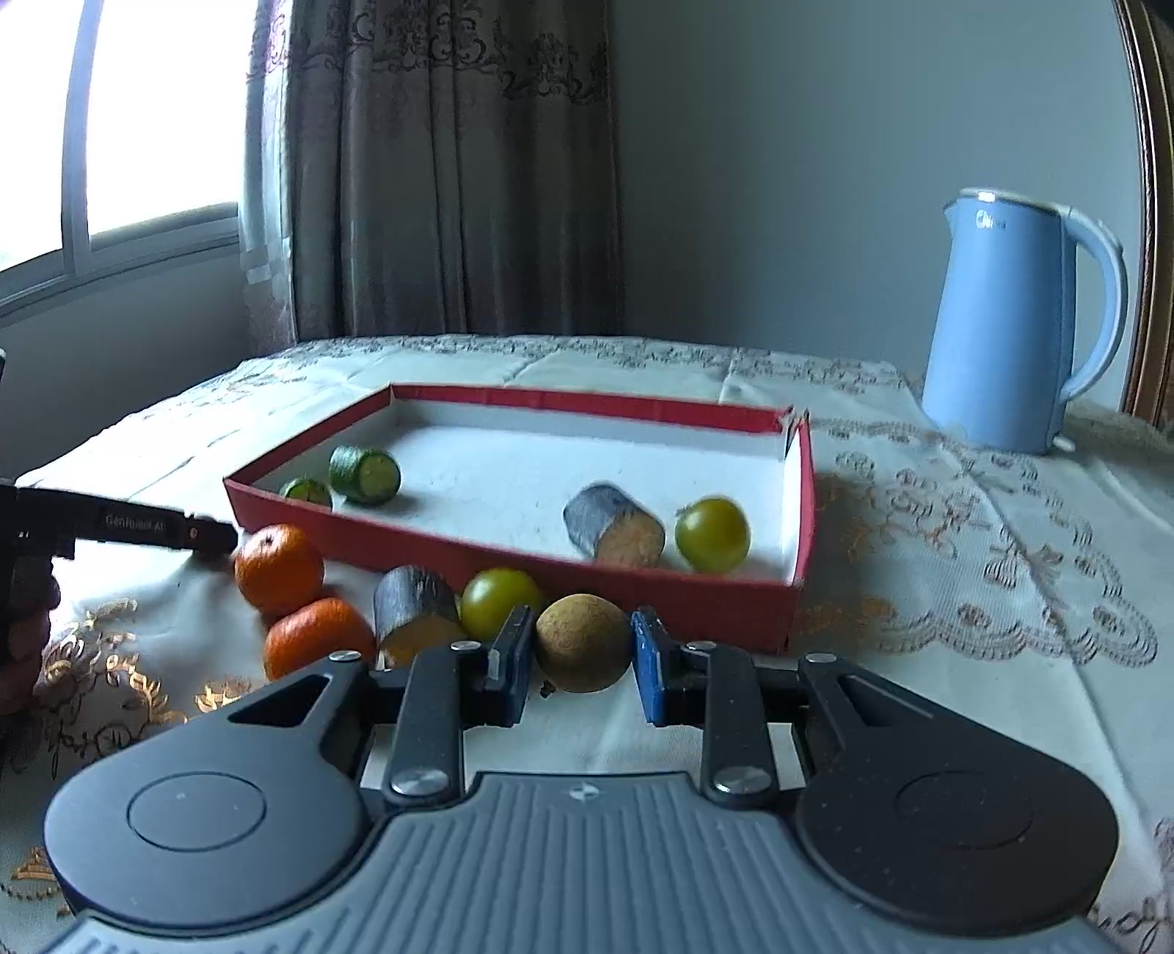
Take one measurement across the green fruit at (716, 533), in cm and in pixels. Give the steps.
Physical span: about 3.3 cm
Endpoints: (681, 555), (744, 517)
Apparent span = sqrt((744 - 681)^2 + (555 - 517)^2) = 74 px
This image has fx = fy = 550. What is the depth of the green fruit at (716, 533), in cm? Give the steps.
Distance = focal length * physical span / apparent span = 550 * 3.3 / 74 = 24.5 cm
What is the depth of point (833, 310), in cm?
107.1
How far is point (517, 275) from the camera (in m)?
1.170
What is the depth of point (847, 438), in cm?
40.2
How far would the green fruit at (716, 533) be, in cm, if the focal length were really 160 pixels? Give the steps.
Distance = focal length * physical span / apparent span = 160 * 3.3 / 74 = 7.1 cm
